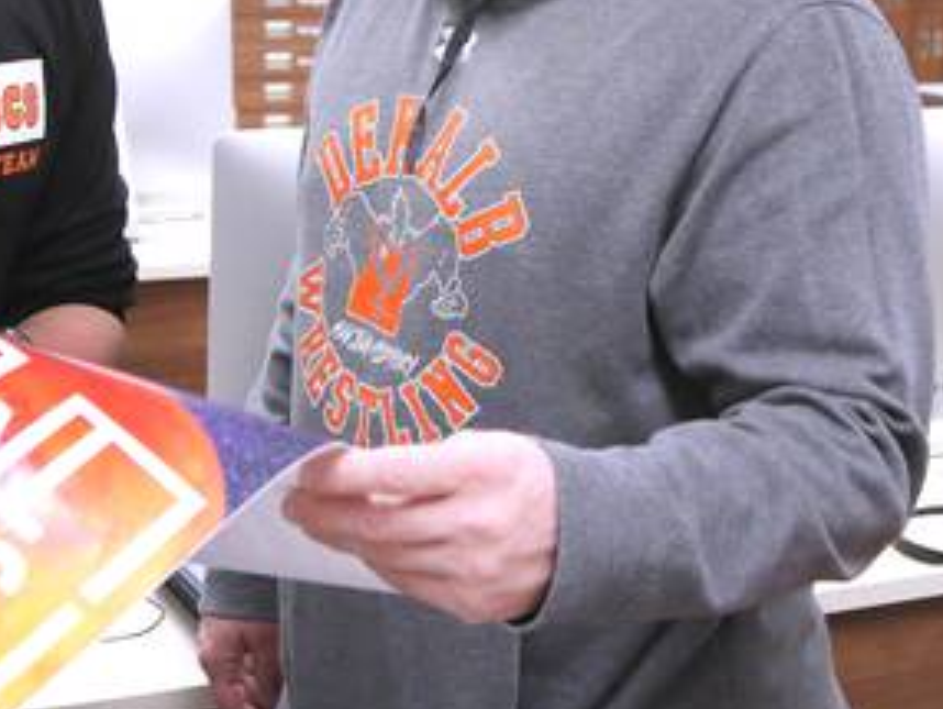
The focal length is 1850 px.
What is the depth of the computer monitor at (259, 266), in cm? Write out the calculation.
Endpoints: (259, 128), (245, 405)
True size ≈ 27.3 cm
Apparent size = sqrt((259 - 245)^2 + (405 - 128)^2) = 277 px
Distance = focal length * true size / apparent size = 1850 * 27.3 / 277 = 182.3 cm
